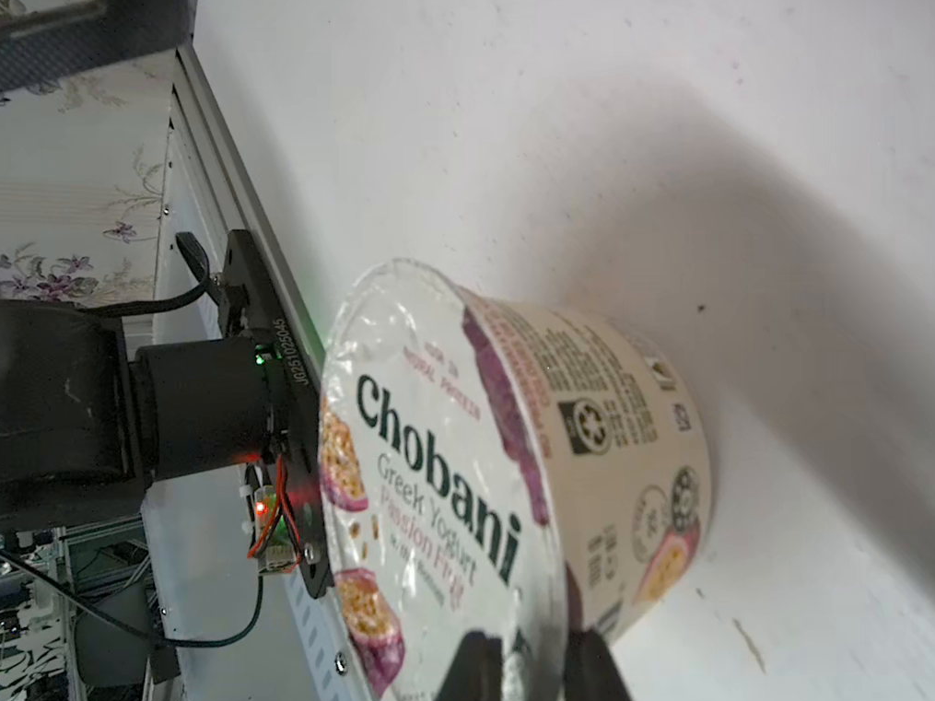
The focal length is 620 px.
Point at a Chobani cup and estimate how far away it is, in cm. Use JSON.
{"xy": [515, 450], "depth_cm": 9.2}
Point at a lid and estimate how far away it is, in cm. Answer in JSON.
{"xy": [441, 528], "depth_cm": 11.1}
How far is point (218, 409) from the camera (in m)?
0.304
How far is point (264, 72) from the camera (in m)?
0.320
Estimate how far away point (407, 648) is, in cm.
12.4
